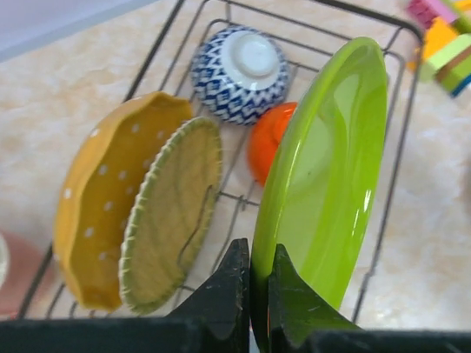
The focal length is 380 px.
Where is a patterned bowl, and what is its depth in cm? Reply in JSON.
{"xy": [239, 73], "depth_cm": 39.4}
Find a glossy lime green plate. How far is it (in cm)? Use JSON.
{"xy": [323, 174], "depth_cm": 18.8}
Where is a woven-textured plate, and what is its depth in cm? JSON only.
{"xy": [170, 217], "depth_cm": 30.8}
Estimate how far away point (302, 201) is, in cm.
17.6
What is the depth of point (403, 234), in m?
0.43
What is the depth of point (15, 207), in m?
0.43
